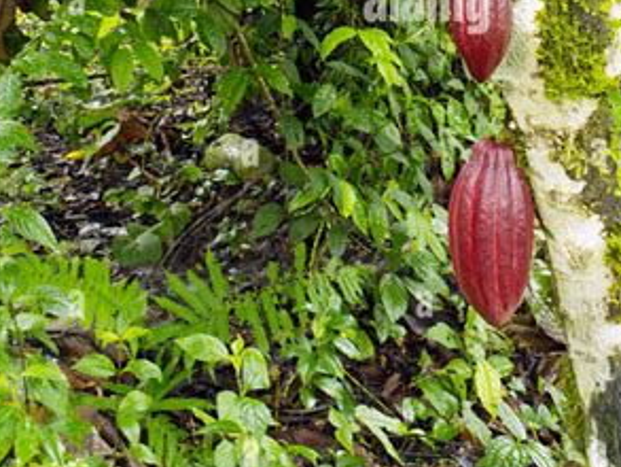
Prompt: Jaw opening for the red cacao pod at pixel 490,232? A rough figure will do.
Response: 9 cm

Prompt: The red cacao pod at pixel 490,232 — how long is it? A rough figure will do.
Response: 19 cm

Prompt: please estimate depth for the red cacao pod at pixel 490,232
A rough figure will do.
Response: 142 cm

